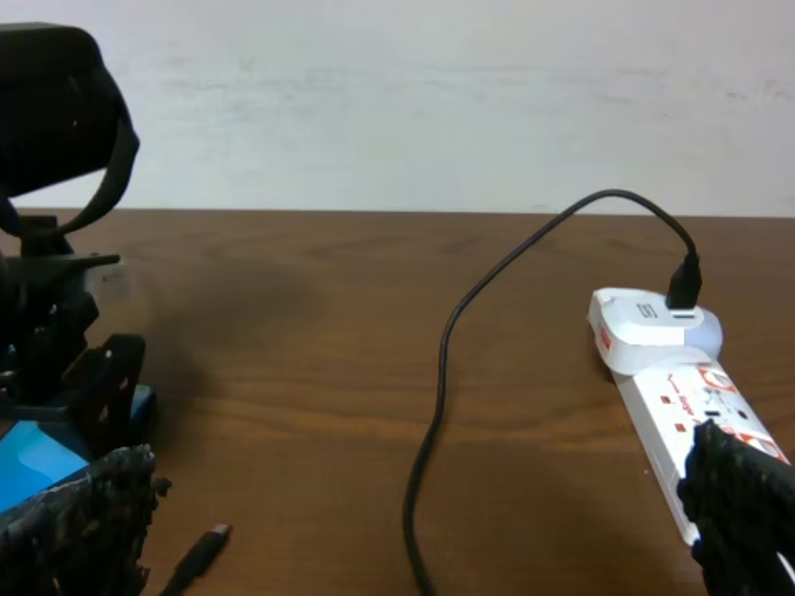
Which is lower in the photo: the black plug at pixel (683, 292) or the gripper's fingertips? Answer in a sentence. The gripper's fingertips are lower in the photo.
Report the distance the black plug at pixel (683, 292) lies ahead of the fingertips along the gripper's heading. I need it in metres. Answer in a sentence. To be level with the black plug at pixel (683, 292), the gripper must still advance 0.220 m.
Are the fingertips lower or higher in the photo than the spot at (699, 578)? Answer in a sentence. The fingertips are higher in the photo.
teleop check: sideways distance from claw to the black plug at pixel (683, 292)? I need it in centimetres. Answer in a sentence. Lining my fingers up with the black plug at pixel (683, 292) takes a sideways move of 16.6 cm right.
